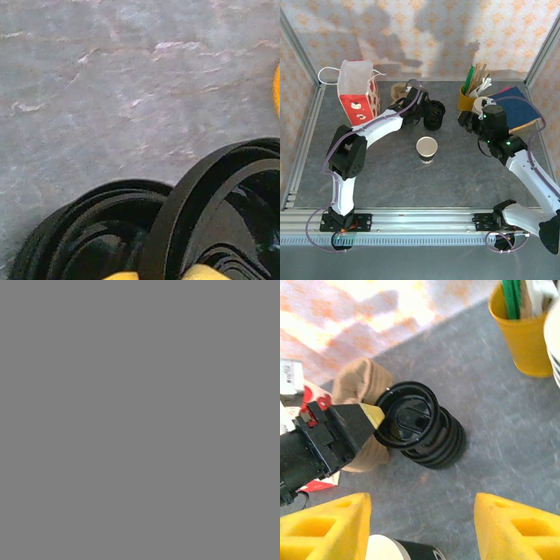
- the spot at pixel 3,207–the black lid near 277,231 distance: 12.9 cm
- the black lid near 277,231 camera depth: 14.5 cm
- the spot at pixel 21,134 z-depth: 22.4 cm
